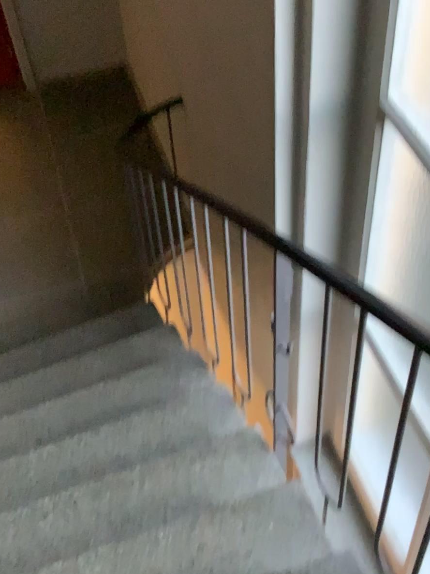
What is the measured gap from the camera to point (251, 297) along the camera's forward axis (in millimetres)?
3507

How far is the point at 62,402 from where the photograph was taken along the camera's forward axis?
2850 millimetres

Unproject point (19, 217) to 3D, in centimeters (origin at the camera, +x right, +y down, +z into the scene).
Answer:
(-119, -42, 467)

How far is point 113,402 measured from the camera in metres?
2.83

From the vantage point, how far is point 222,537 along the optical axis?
2.13m

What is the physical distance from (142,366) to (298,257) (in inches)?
38.1

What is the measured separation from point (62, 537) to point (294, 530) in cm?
67

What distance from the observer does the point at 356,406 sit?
2.20 meters

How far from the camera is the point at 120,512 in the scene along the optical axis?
2.27m

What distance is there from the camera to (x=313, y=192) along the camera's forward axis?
8.14 feet

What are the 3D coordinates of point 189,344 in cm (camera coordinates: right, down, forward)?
(-11, 24, 317)

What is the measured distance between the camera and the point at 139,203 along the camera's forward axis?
349 centimetres

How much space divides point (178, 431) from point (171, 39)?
6.44ft

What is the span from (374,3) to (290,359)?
1406 mm

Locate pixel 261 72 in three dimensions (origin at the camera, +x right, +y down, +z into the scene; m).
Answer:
(0.14, -0.66, 2.45)

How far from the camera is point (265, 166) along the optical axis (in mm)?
2728

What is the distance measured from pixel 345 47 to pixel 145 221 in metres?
1.53
